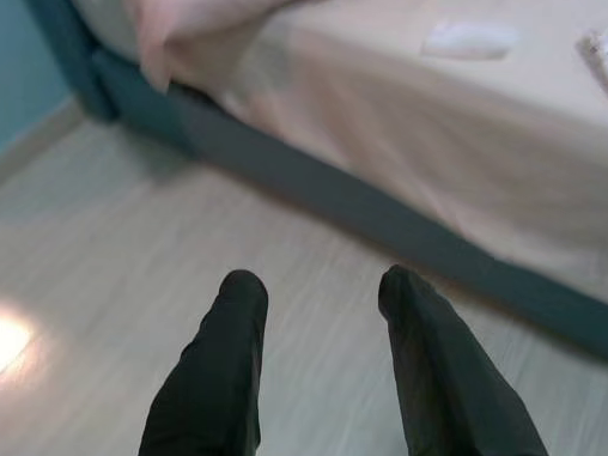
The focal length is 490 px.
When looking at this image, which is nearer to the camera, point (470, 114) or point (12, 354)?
point (470, 114)

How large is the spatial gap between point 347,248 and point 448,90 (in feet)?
1.35

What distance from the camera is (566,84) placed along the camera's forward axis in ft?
1.78

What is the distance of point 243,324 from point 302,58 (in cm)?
62.8

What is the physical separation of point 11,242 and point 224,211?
0.44 meters

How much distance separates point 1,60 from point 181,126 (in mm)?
361

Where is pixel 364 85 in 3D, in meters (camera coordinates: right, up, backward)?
(0.078, 0.186, -0.634)

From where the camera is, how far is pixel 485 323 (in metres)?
0.83

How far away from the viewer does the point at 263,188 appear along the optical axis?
1013 mm

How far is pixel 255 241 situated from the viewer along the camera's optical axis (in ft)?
3.09

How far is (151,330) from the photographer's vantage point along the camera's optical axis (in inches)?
33.46

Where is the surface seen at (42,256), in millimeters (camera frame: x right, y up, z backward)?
(-515, -57, -940)

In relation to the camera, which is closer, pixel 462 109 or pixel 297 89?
pixel 462 109

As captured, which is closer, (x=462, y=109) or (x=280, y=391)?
(x=462, y=109)

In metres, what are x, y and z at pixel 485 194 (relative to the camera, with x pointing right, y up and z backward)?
(0.236, 0.044, -0.642)

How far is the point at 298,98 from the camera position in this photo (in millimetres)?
710

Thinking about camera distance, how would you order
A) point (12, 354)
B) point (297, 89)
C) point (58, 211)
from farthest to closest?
point (58, 211)
point (12, 354)
point (297, 89)

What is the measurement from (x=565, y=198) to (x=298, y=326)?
1.511 ft

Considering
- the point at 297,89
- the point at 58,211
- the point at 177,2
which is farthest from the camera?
the point at 58,211

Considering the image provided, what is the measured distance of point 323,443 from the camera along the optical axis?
737mm

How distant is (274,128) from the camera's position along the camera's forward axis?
77.6cm

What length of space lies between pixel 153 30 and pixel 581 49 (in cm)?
51.7

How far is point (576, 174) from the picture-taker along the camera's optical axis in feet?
1.83
